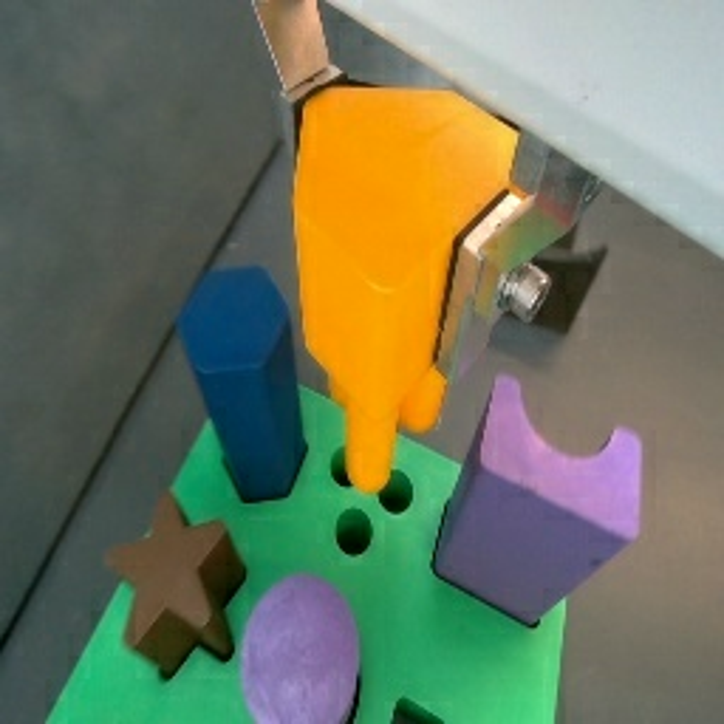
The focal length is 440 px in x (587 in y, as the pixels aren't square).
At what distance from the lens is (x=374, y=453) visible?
0.163 meters

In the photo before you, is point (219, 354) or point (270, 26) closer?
point (270, 26)

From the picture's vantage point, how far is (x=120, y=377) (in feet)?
1.122

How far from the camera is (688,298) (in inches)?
16.35

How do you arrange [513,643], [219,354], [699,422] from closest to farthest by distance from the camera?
[219,354] → [513,643] → [699,422]

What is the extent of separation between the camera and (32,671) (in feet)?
0.875

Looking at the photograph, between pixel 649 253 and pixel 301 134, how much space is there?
44.1 centimetres

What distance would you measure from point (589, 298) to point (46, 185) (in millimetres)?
458

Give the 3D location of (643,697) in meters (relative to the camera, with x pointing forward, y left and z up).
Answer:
(0.268, -0.177, -0.152)

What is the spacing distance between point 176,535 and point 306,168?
0.147 metres

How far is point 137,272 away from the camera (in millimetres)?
363

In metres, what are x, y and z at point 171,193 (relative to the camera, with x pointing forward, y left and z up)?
(0.393, 0.163, 0.115)

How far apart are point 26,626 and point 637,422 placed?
452 millimetres

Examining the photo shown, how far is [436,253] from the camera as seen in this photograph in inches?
4.24

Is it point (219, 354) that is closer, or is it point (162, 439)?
point (219, 354)

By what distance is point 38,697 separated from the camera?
0.261 metres

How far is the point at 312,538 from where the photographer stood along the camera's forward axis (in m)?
0.257

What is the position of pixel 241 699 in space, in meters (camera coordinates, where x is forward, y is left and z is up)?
(0.219, 0.056, -0.125)

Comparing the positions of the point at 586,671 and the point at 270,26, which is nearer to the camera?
the point at 270,26

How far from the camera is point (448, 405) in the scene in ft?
1.171

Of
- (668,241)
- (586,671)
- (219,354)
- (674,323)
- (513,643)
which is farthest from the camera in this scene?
(668,241)

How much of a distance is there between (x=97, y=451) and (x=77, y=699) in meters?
0.140
